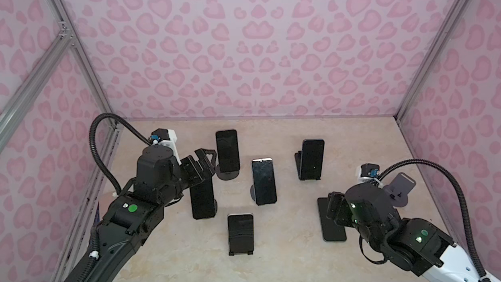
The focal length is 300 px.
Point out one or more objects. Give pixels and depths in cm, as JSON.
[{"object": "front centre black phone", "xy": [239, 240], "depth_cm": 83.9}, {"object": "centre silver-edged black phone", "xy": [264, 186], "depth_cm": 95.8}, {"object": "back centre black phone", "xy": [226, 139], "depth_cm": 97.0}, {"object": "left black phone", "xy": [202, 197], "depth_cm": 90.9}]
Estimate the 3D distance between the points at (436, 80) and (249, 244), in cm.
85.7
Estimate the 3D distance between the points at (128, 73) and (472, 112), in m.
1.134
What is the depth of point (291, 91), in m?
1.171
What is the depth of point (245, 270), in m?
0.853
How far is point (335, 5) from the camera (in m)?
0.928
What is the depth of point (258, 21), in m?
0.959
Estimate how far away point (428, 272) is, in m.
0.488
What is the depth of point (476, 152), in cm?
89.5
